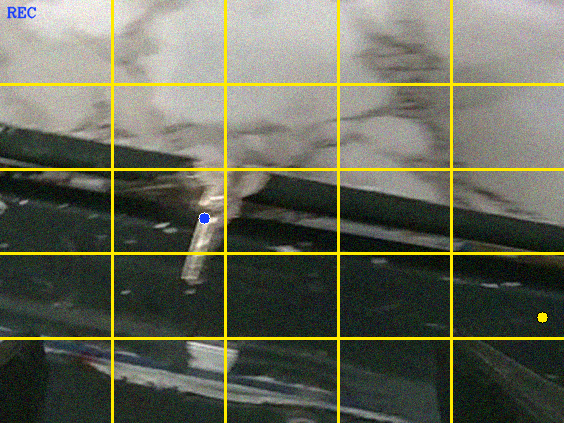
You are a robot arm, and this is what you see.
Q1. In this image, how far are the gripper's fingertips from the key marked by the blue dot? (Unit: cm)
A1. 5.9

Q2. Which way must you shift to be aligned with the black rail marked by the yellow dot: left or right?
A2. right

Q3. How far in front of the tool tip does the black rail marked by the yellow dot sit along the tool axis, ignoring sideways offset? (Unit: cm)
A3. 3.1

